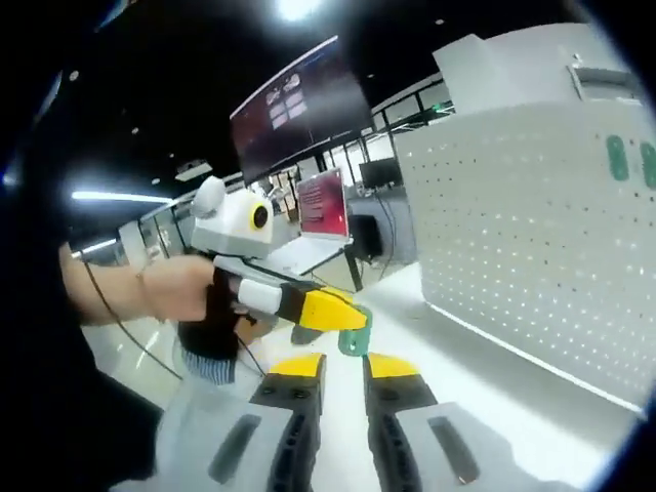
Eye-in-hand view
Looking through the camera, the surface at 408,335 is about four hundred four millimetres away.
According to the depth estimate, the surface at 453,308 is three hundred eighty-seven millimetres from the camera.
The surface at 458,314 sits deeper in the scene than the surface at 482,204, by one hundred twenty-two millimetres.
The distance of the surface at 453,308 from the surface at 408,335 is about one hundred eight millimetres.
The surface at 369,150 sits five thousand thirteen millimetres from the camera.
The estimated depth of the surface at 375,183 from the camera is two thousand seven hundred eighty-three millimetres.
